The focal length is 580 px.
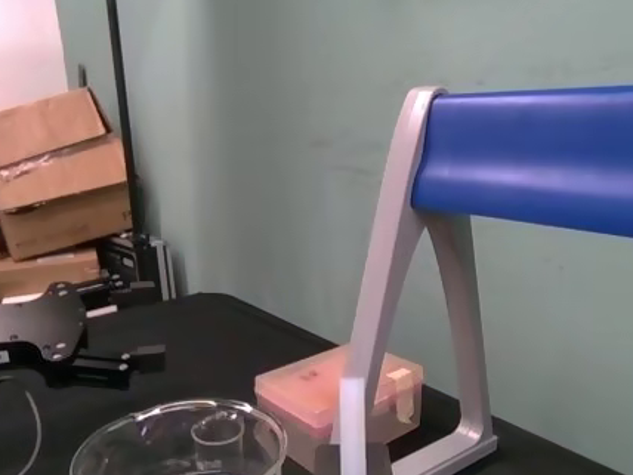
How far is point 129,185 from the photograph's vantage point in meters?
1.220

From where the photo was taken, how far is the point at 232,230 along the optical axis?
1.443 metres

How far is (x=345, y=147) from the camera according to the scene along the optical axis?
1.032 metres

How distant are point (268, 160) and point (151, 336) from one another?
61.4cm

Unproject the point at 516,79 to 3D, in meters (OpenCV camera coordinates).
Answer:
(0.250, -0.198, 0.733)

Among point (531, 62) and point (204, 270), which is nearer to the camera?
point (531, 62)

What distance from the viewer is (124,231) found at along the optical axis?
1845 millimetres

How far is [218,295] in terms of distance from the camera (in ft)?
2.826

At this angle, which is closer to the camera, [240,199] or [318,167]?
[318,167]

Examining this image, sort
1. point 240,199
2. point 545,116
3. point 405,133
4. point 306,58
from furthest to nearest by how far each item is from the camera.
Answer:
point 240,199
point 306,58
point 405,133
point 545,116

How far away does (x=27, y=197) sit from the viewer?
5.407 feet

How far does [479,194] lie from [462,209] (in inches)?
0.53

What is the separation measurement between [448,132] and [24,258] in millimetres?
1681

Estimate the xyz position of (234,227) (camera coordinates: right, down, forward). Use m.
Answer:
(-0.202, -0.025, 1.432)

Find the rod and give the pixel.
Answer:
(355, 460)

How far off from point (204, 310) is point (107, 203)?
1.120 m

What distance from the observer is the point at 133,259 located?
1702 millimetres

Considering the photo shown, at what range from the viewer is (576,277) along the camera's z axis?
71.3 cm
